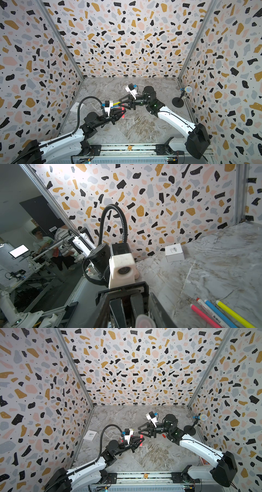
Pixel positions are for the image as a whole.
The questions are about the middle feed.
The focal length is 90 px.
Operator: What lateral correction lines the TCP up with the pink pen located at column 202, row 315? No need to be exact. Reply in plain English.
Robot: My estimate is 9 inches to the right.
Operator: How far must I push the gripper forward so the fingertips line up with the pink pen located at column 202, row 315? No need to be exact. Reply in plain English.
Robot: I'd say 4 inches.
